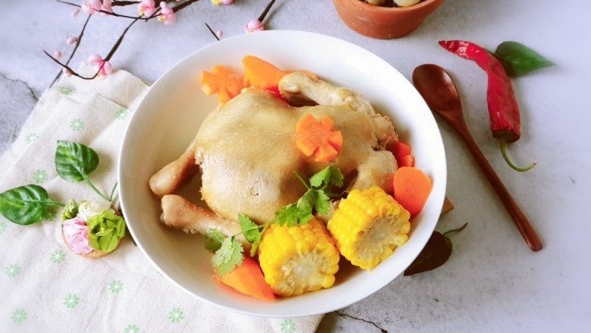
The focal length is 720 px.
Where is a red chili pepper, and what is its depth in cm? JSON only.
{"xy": [494, 95], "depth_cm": 58.2}
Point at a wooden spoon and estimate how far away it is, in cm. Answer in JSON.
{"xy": [454, 117], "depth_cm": 58.1}
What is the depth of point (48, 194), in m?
0.56
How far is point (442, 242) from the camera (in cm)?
53.8
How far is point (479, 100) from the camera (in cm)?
60.1
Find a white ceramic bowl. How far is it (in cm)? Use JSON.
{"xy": [191, 108], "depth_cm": 54.6}
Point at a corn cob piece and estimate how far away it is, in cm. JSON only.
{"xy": [369, 227], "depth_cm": 45.1}
